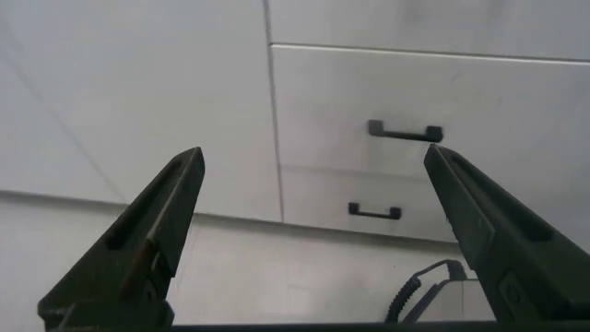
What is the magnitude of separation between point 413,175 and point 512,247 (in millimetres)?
412

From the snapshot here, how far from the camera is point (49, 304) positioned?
0.066 meters

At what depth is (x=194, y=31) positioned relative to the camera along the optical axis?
0.316 metres

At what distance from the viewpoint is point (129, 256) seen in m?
0.077

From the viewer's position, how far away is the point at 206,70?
1.159 ft

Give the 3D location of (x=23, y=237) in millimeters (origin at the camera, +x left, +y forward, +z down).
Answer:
(654, 717, 159)

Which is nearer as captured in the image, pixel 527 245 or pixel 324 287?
pixel 527 245

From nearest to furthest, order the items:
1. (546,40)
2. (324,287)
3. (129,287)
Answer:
(129,287) < (546,40) < (324,287)

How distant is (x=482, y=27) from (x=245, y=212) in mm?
476

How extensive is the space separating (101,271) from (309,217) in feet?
1.739

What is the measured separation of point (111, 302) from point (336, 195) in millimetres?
479

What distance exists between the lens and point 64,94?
1.297ft

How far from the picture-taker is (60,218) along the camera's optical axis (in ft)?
2.438

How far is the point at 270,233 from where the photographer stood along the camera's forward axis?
28.26 inches

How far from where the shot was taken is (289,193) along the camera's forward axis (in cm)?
53.6

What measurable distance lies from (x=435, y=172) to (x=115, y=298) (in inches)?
4.61

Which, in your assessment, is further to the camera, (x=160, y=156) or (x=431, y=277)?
(x=431, y=277)

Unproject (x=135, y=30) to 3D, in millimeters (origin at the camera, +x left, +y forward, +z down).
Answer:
(170, 318, -151)

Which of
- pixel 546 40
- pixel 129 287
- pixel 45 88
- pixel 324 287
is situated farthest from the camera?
pixel 324 287

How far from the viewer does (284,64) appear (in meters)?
0.340

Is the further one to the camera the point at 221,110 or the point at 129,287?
the point at 221,110

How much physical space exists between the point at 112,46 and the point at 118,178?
27.9 centimetres

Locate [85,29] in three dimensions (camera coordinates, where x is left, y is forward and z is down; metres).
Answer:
(0.226, 0.321, -0.155)
